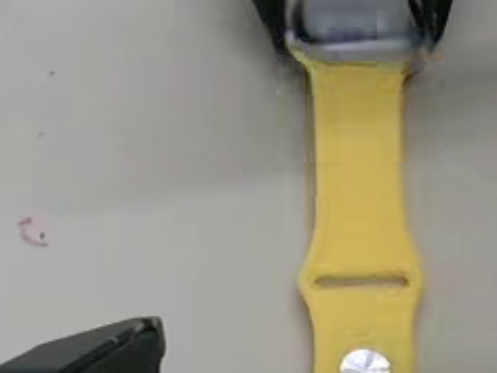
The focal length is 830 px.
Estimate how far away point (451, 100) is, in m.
0.228
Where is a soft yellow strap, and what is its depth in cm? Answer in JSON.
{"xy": [361, 279], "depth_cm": 19.0}
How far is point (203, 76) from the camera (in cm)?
23.7
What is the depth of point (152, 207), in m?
0.211
